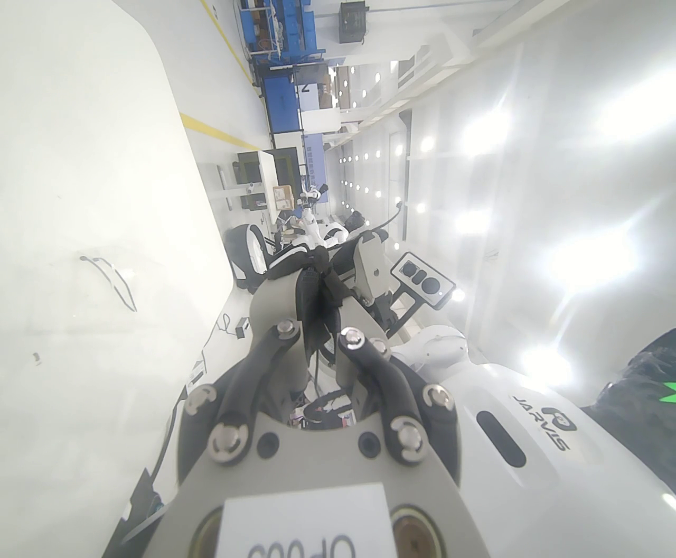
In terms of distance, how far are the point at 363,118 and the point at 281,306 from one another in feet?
25.72

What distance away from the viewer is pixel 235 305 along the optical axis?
2496mm

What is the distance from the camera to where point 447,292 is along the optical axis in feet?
0.79

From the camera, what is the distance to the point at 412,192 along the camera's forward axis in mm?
6116

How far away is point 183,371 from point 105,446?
16.6 cm

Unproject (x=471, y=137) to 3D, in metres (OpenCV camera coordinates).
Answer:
(2.797, -2.657, 4.493)

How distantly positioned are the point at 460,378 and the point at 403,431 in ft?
1.40

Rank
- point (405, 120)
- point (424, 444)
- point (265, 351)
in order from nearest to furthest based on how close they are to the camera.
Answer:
1. point (424, 444)
2. point (265, 351)
3. point (405, 120)

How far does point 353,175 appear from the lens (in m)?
6.89

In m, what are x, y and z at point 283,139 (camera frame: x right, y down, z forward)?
(-1.048, -3.487, 5.982)

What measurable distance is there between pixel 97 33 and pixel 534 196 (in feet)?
16.17

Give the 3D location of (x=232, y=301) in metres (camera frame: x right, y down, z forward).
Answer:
(-0.954, 0.250, 2.424)

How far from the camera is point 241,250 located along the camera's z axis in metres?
2.44

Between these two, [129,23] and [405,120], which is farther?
[405,120]

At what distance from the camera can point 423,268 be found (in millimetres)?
252

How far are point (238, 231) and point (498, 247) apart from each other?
14.350 ft

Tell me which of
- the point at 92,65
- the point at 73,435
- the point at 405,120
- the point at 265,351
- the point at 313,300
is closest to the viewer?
the point at 265,351

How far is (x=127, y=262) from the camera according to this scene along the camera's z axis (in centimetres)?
34.5

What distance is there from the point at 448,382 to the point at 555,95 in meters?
4.96

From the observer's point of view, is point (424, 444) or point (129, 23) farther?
point (129, 23)

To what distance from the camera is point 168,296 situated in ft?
1.40

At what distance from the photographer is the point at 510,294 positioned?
13.531ft

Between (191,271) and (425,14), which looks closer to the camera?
(191,271)
